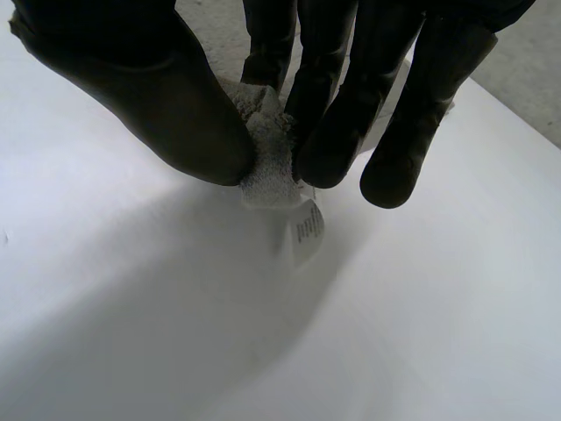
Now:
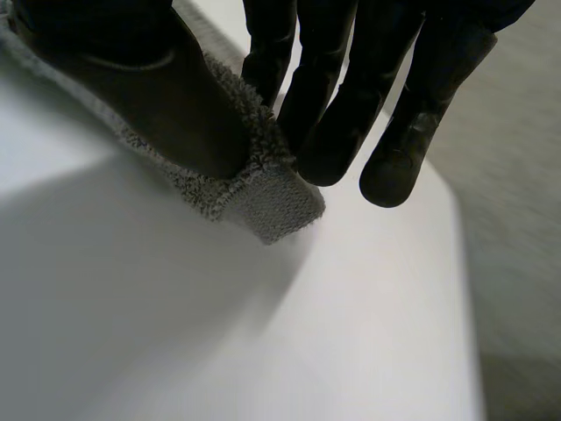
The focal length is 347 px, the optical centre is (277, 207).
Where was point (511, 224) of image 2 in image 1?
out of view
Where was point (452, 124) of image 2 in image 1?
out of view
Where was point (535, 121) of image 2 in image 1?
out of view
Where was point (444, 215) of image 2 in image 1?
out of view
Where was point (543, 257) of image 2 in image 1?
out of view
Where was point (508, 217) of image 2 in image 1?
out of view
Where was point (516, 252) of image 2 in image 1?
out of view
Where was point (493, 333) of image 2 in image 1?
out of view
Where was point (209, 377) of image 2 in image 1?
out of view
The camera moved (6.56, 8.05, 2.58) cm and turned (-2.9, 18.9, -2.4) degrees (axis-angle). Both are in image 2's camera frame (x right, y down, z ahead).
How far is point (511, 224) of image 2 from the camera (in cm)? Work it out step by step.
In image 1: out of view, so can't triangulate
Depth ≈ 61.0 cm
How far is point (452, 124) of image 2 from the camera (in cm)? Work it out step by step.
In image 1: out of view, so can't triangulate
Depth ≈ 58.1 cm
